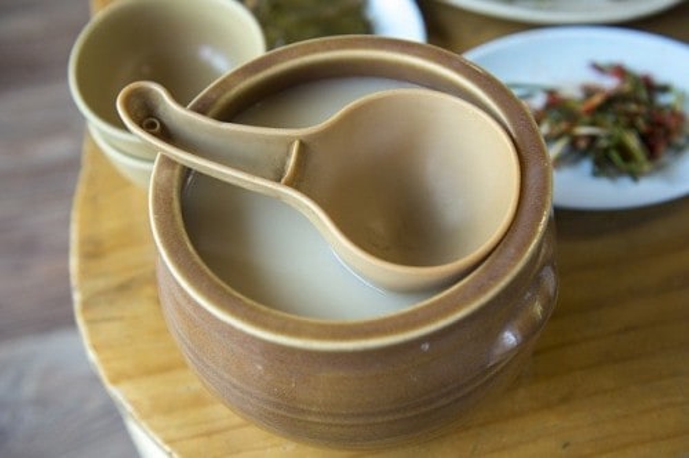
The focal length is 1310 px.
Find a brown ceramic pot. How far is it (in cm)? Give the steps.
Position in the image: (382, 349)
Opposite edges: (272, 429), (489, 76)
Size in the image = sqrt((489 - 272)**2 + (429 - 76)**2) = 414 px
Physical size ~ 18.8 cm
Distance = focal length * physical size / size in the image = 1310 * 18.8 / 414 = 59.5 cm
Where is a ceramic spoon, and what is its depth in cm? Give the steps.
Position in the image: (363, 175)
Opposite edges: (120, 115), (514, 208)
Size in the image = sqrt((514 - 120)**2 + (208 - 115)**2) = 405 px
Physical size ~ 19.7 cm
Distance = focal length * physical size / size in the image = 1310 * 19.7 / 405 = 63.7 cm
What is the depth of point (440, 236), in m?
0.654
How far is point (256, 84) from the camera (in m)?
0.660
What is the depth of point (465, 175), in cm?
64.6
